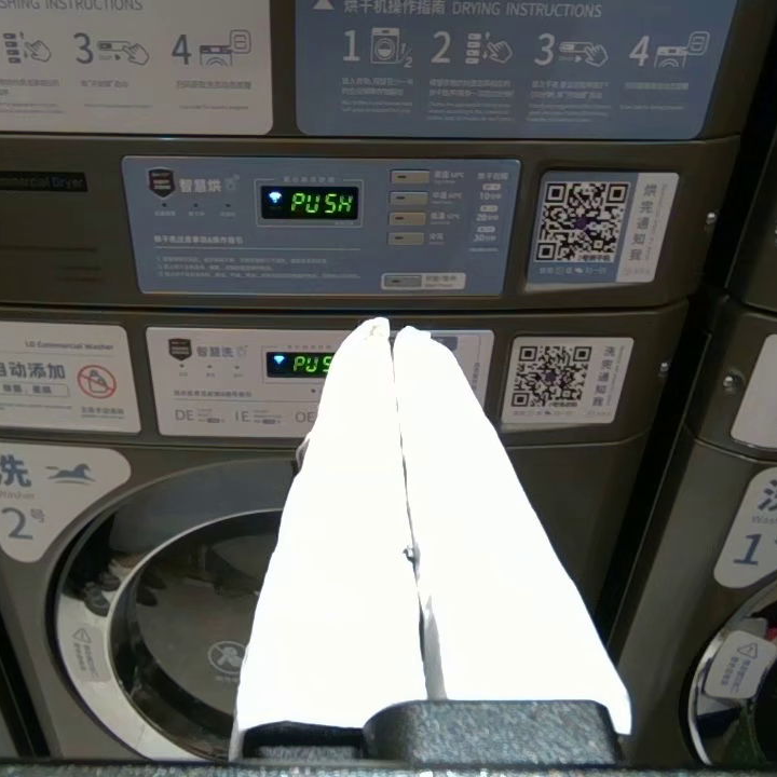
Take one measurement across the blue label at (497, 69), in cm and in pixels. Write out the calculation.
Physical size ≈ 28.1 cm
Edges: (297, 69), (717, 69)
Size in the image = 717 - 297 = 420 px
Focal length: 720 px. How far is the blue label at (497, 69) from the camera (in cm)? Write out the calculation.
Distance = focal length * physical size / size in the image = 720 * 28.1 / 420 = 48.2 cm
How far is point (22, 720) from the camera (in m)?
0.949
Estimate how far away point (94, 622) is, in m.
0.760
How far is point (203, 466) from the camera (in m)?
0.640
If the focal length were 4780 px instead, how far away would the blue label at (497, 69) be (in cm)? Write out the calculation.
Distance = focal length * physical size / size in the image = 4780 * 28.1 / 420 = 319.8 cm
